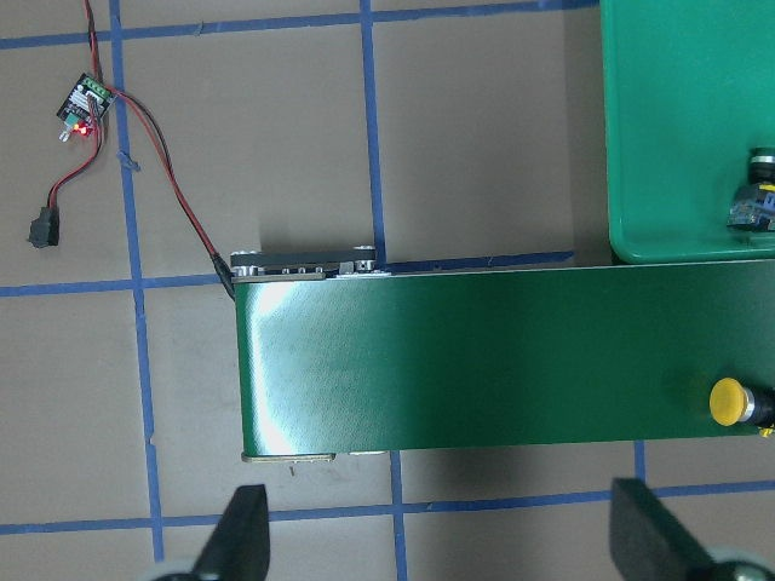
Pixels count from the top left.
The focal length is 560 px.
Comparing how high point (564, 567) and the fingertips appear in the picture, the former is lower.
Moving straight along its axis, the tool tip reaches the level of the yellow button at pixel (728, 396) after 11.6 inches.
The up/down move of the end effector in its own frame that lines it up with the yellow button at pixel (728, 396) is 2.4 inches down.
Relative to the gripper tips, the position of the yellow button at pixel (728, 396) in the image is higher.
